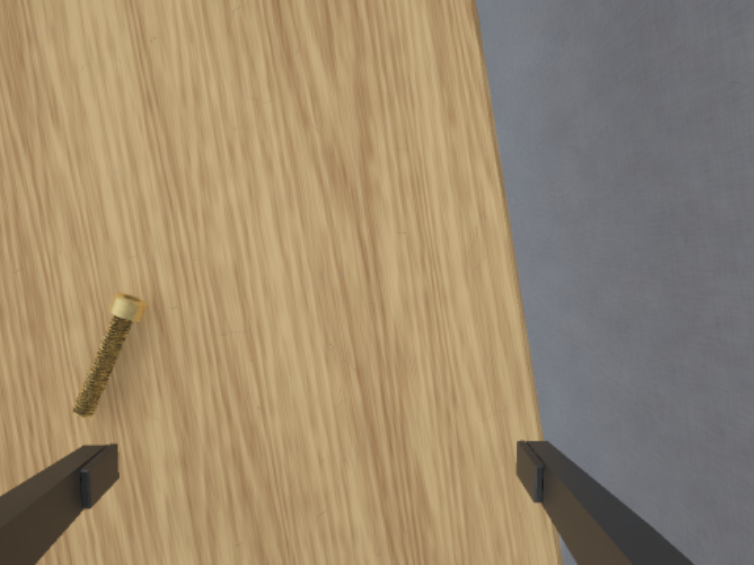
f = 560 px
- the bolt left or right of hand: left
- the spot at pixel [693, 165] distance from fingertips (cm): 33.6
- fingertips to the spot at pixel [429, 515] (cm): 4.2
